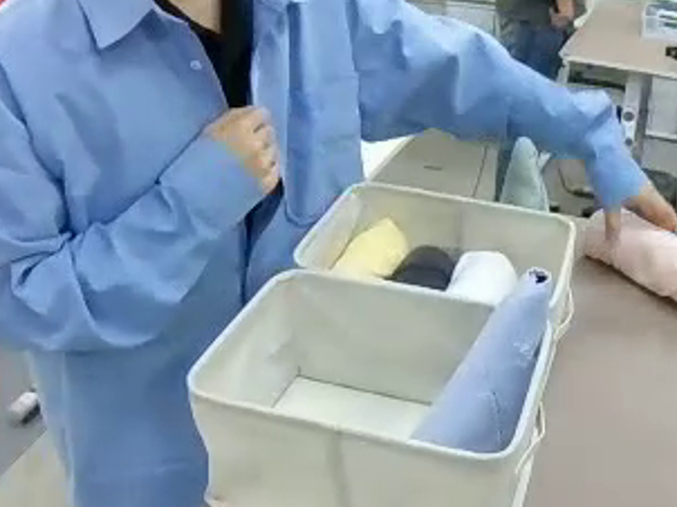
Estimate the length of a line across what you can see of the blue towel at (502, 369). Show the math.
Actual size ~ 5.9 cm
Edge pixels: (471, 349), (527, 386)
Size in the image = sqrt((527 - 471)**2 + (386 - 349)**2) = 67 px
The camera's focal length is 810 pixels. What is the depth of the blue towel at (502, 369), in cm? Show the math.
Depth = focal length * actual size / size in the image = 810 * 5.9 / 67 = 71.3 cm
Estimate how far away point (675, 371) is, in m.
0.930
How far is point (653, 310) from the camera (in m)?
1.040
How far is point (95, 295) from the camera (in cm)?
66.3
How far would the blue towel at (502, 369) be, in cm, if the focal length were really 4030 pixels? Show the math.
Depth = focal length * actual size / size in the image = 4030 * 5.9 / 67 = 354.9 cm
